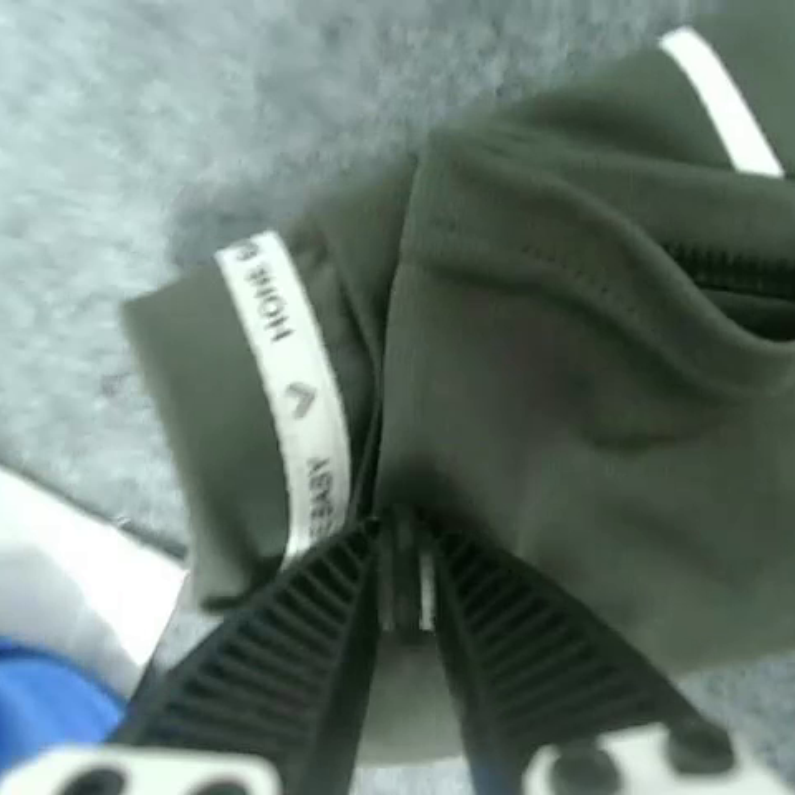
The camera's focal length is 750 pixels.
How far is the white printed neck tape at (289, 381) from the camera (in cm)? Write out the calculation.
Physical span ~ 5.0 cm
Edge pixels: (258, 235), (324, 539)
Span in pixels = sqrt((324 - 258)**2 + (539 - 235)**2) = 311 px
Depth = focal length * physical span / span in pixels = 750 * 5.0 / 311 = 12.1 cm
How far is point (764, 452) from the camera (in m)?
0.128
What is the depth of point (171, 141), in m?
0.136
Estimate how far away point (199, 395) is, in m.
0.113
